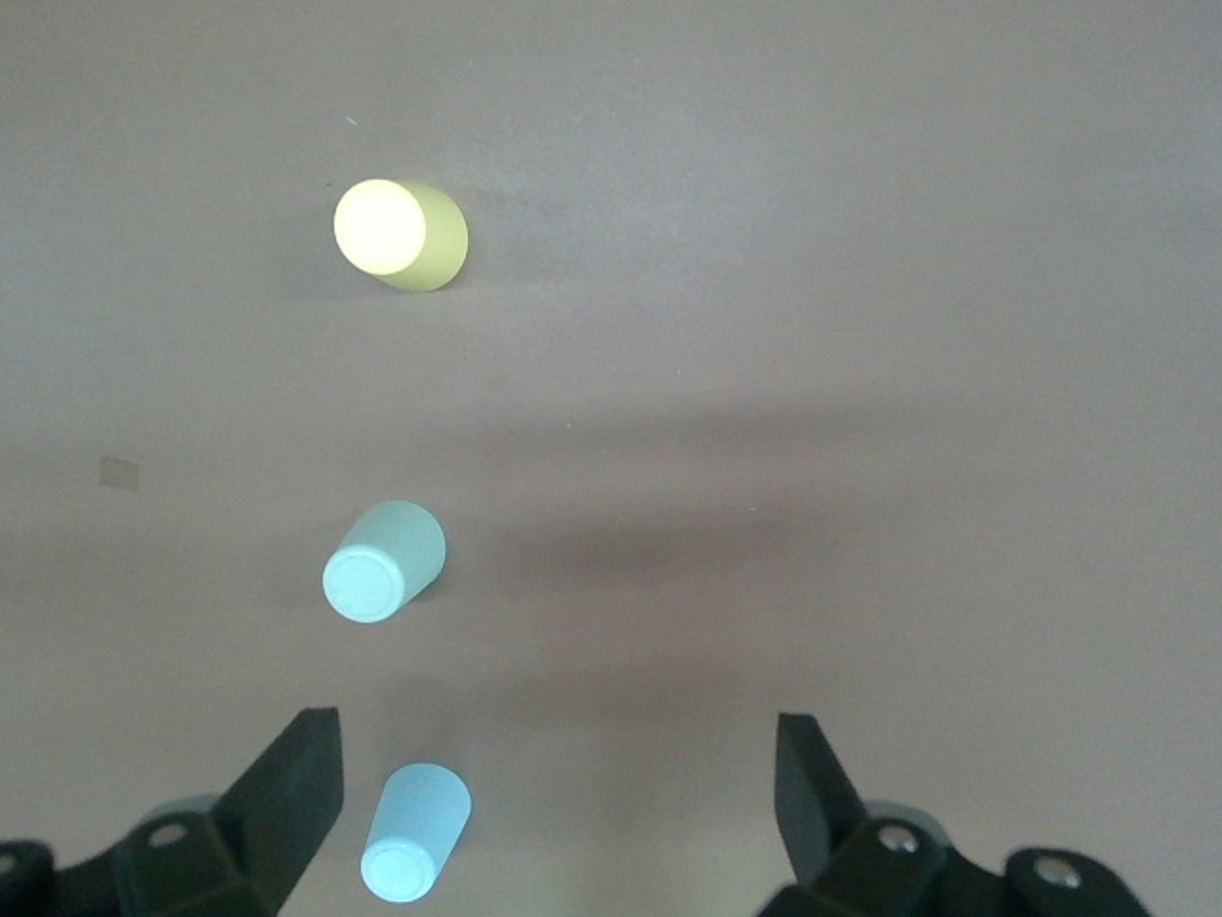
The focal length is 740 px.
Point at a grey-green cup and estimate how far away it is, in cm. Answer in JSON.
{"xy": [382, 562], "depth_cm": 49.2}
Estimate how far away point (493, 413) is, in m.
0.558
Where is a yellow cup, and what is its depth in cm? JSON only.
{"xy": [398, 234], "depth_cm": 45.1}
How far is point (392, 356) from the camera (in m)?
0.550
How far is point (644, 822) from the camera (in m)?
0.632
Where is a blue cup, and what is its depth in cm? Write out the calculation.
Position in the image: (415, 835)
Edges: (372, 820), (454, 847)
Size in the image = sqrt((454 - 372)^2 + (847 - 820)^2) = 86 px
Actual size: about 6.7 cm
Distance from the camera = focal length * actual size / size in the image = 740 * 6.7 / 86 = 57.7 cm
